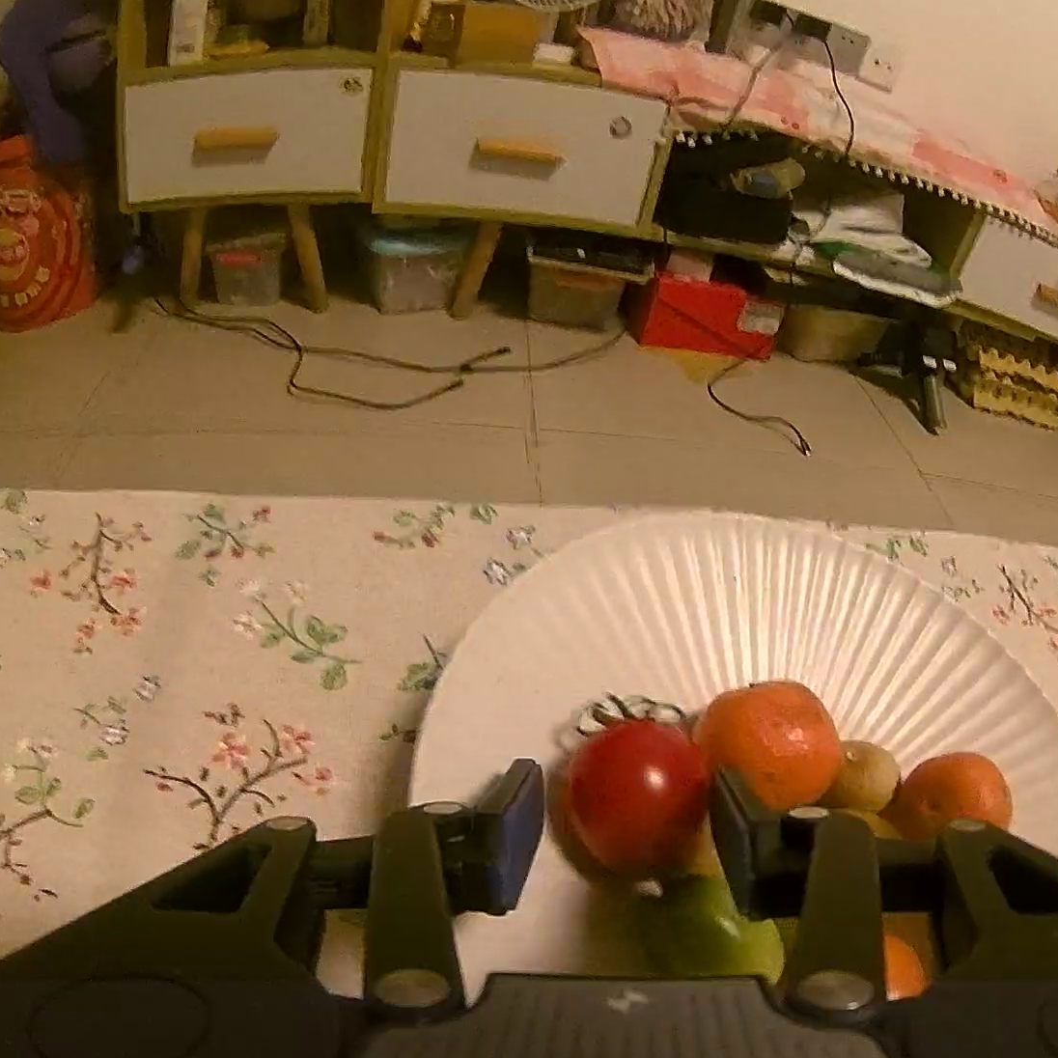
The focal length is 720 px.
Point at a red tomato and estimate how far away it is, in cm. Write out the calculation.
Position in the image: (639, 779)
Opposite edges: (630, 875), (643, 721)
Size in pixels = √((643 - 630)² + (875 - 721)²) = 155 px
Physical size ≈ 3.6 cm
Depth = focal length · physical size / size in pixels = 720 · 3.6 / 155 = 16.7 cm
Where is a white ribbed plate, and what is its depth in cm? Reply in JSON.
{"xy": [682, 609], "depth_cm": 22.3}
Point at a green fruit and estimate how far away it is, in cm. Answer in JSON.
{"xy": [693, 927], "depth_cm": 15.0}
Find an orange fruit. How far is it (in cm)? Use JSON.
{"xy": [768, 731], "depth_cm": 18.4}
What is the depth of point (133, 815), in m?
0.16
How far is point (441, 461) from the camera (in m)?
0.80
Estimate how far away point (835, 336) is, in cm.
113.8
